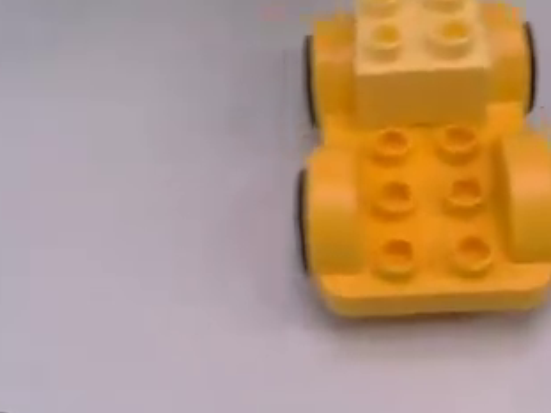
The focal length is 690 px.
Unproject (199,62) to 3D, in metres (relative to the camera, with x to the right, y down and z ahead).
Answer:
(-0.024, -0.047, 0.230)

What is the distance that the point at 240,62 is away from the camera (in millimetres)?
226

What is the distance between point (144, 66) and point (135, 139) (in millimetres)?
31

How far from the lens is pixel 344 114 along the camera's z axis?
0.179m

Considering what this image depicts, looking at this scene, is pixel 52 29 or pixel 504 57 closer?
pixel 504 57

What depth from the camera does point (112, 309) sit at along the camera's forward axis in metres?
0.181

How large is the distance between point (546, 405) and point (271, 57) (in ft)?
0.443

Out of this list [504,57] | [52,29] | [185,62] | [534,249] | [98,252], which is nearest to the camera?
[534,249]

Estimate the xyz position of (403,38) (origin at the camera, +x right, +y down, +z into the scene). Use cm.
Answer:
(3.0, -4.0, 16.1)

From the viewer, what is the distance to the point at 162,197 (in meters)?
0.200

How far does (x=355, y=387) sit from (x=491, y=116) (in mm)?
75

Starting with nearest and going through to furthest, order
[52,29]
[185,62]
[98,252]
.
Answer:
[98,252] → [185,62] → [52,29]

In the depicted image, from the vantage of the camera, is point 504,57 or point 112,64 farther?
point 112,64

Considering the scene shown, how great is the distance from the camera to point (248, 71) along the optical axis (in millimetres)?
223

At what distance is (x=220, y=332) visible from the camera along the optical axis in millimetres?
172

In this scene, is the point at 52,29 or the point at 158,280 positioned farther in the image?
the point at 52,29

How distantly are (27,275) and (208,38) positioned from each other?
3.82 inches

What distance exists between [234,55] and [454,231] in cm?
10.8

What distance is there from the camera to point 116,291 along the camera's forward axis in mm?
184

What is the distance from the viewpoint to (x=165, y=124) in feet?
0.707

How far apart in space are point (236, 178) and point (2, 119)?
0.274ft

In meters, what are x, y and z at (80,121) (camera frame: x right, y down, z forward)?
(-0.060, -0.027, 0.223)

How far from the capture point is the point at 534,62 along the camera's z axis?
0.173 m
